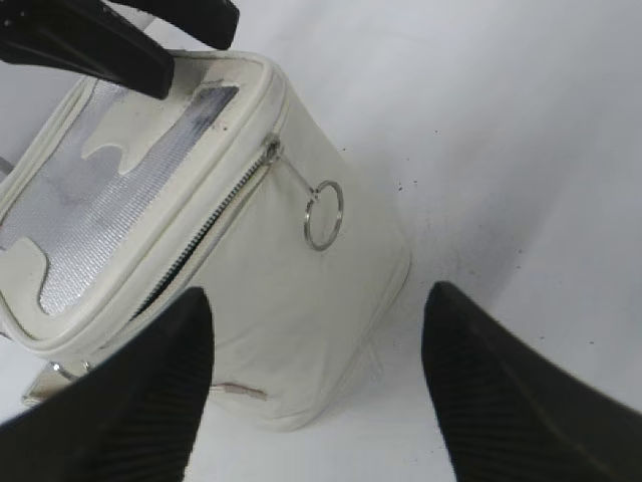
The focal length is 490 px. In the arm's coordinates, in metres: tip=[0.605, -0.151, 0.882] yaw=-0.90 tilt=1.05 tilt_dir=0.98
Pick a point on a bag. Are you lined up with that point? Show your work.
Bag: at (302, 312)
Where the gripper would land, going straight down: (470, 423)
Error right in the picture ≈ -0.060 m
Error up in the picture ≈ 0.047 m
Picture right, in the arm's axes = (cos(yaw), sin(yaw)) = (cos(-0.90), sin(-0.90)) = (0.622, -0.783)
Picture up, in the arm's axes = (-sin(yaw), cos(yaw)) = (0.783, 0.622)
Move = error right × picture right + error up × picture up = -0.060 × (0.622, -0.783) + 0.047 × (0.783, 0.622) = (-0.001, 0.076) m
Goal = tip + move = (0.605, -0.151) + (-0.001, 0.076) = (0.604, -0.075) m
Length of the move = √((-0.001)² + 0.076²) = 0.076 m
Lined up (within 0.02 m)? 0.076 ≥ 0.02, so no
